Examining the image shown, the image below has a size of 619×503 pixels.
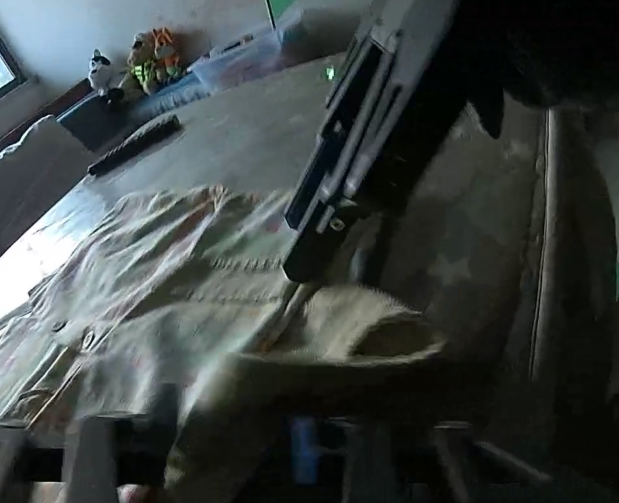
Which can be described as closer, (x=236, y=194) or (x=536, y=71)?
(x=536, y=71)

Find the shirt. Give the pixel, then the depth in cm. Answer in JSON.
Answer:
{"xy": [164, 289], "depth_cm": 27.6}

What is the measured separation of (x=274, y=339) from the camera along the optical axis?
207mm

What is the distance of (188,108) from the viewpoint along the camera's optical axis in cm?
79.6

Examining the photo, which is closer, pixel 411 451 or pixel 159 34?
pixel 411 451

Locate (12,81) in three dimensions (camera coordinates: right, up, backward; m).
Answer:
(-1.837, 1.126, -2.524)

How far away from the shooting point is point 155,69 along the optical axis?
2055 millimetres

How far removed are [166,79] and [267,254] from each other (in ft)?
6.774

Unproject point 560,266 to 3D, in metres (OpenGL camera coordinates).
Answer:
(0.110, -0.005, -0.191)

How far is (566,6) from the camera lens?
12.8 centimetres

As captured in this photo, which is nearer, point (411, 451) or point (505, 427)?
point (411, 451)

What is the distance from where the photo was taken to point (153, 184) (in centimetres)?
52.5

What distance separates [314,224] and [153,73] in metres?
2.147

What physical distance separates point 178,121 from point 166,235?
43.2 centimetres

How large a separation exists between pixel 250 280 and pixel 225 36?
193.6cm

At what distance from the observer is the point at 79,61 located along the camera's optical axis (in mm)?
2344

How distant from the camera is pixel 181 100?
6.530 ft

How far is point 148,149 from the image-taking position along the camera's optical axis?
2.244 feet
